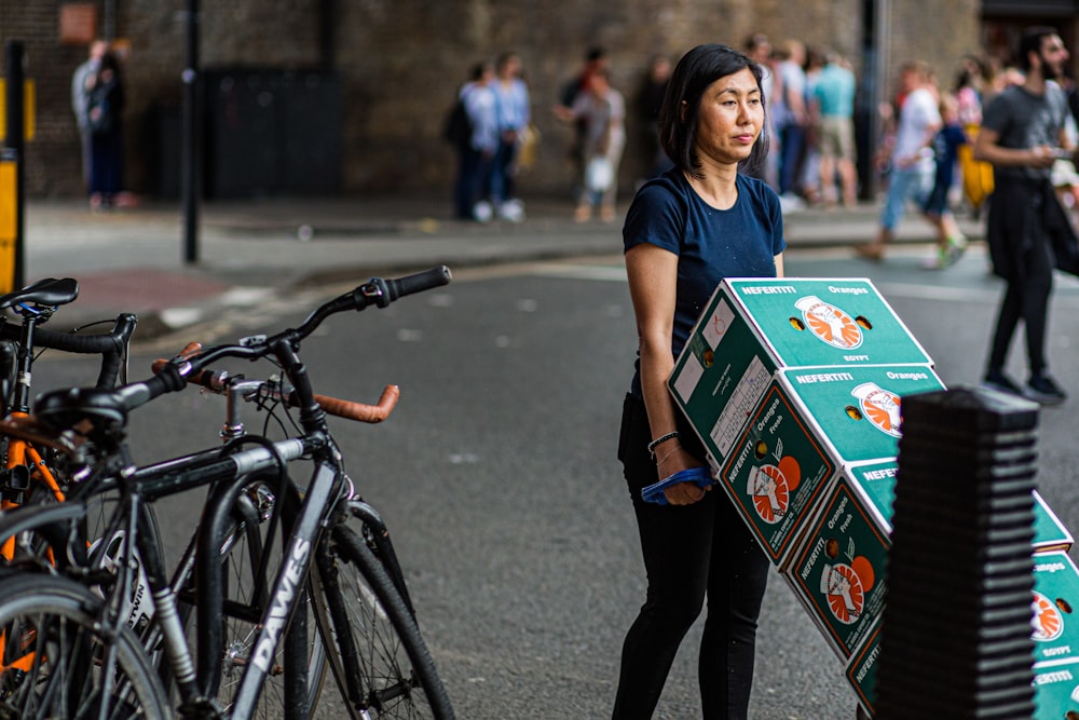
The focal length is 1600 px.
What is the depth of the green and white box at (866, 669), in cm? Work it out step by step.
Edges: (878, 619), (868, 719)
Real size ≈ 19.0 cm
Apparent size = √((878 - 868)² + (719 - 619)²) = 100 px
Depth = focal length × real size / apparent size = 1600 × 19.0 / 100 = 304.0 cm
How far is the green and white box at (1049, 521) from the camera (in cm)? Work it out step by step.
Edges: (1038, 493), (1038, 551)
Real size ≈ 11.1 cm
Apparent size = 551 - 493 = 58 px
Depth = focal length × real size / apparent size = 1600 × 11.1 / 58 = 306.2 cm
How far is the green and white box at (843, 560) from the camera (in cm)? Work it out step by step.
Edges: (840, 478), (846, 663)
Real size ≈ 35.1 cm
Apparent size = √((846 - 840)² + (663 - 478)²) = 185 px
Depth = focal length × real size / apparent size = 1600 × 35.1 / 185 = 303.6 cm
